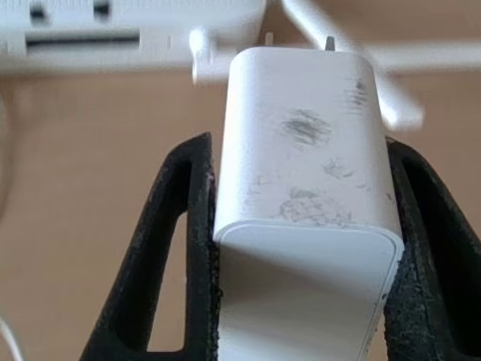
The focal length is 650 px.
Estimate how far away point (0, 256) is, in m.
0.30
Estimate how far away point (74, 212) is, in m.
0.31
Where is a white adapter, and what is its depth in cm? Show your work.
Position in the image: (309, 240)
Edge pixels: (215, 220), (400, 232)
Apparent size = sqrt((400 - 215)**2 + (232 - 220)**2) = 185 px
Physical size ~ 2.6 cm
Distance from the camera = focal length * physical size / apparent size = 650 * 2.6 / 185 = 9.1 cm
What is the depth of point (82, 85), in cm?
34.8
